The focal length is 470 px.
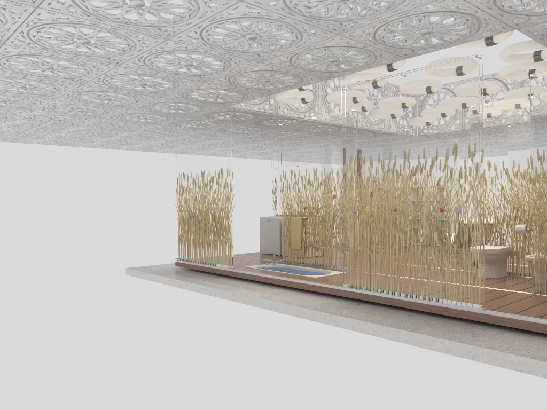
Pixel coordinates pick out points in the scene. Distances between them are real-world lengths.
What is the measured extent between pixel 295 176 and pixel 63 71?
418 centimetres

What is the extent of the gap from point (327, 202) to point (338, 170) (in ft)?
1.90

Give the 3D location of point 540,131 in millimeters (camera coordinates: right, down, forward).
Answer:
(3113, -863, 5527)

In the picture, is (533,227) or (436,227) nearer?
(436,227)

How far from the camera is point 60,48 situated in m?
5.08

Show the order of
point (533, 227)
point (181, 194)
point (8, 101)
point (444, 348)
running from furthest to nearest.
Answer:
point (181, 194) > point (8, 101) > point (533, 227) > point (444, 348)

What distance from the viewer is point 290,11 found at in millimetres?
4148

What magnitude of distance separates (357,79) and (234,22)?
3370 mm

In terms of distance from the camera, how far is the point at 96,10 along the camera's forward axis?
13.5 ft

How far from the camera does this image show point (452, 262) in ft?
16.5

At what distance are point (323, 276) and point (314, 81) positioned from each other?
2.84 metres

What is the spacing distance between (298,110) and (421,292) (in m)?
5.20

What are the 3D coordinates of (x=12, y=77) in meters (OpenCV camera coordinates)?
(-3.40, -1.67, 6.18)

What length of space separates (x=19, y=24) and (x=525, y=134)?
6492mm

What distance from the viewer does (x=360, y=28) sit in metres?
4.58

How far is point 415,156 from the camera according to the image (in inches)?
210

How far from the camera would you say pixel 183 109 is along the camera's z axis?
8.43 m

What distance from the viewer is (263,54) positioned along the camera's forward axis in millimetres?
5353

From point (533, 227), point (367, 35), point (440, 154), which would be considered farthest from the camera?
point (533, 227)

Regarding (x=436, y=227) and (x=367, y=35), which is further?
(x=436, y=227)

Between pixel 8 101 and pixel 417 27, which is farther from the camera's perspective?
pixel 8 101

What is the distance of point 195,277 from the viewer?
818 cm

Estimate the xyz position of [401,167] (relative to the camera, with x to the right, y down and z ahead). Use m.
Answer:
(1.49, -0.44, 5.48)
